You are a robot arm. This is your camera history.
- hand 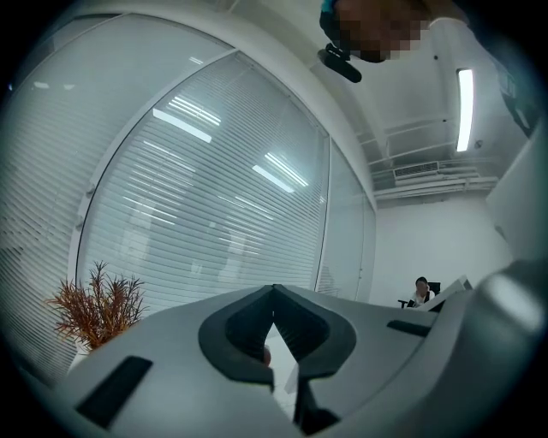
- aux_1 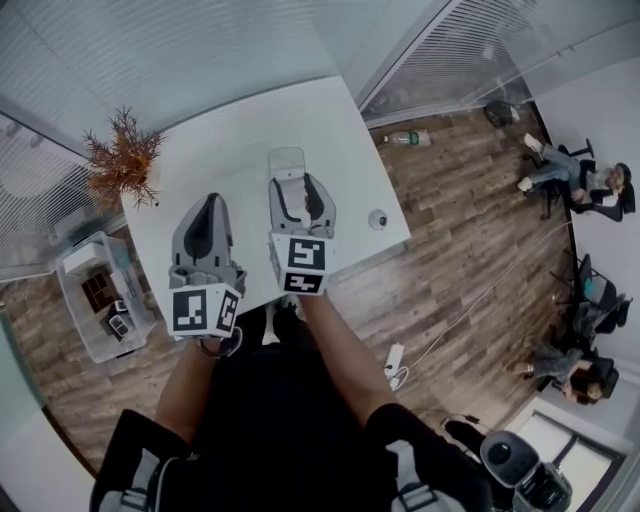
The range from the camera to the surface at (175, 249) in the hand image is 33.3 cm.
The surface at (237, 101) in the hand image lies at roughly 50.5 cm from the camera.
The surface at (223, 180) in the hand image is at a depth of 45.4 cm.
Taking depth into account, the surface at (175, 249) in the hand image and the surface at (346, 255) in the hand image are 117.6 cm apart.
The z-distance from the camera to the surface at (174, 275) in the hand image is 32.0 cm.
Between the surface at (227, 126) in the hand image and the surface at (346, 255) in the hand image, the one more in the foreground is the surface at (227, 126) in the hand image.
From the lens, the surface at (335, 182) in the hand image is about 100.2 cm away.
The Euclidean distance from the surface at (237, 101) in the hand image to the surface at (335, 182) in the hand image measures 90.3 cm.
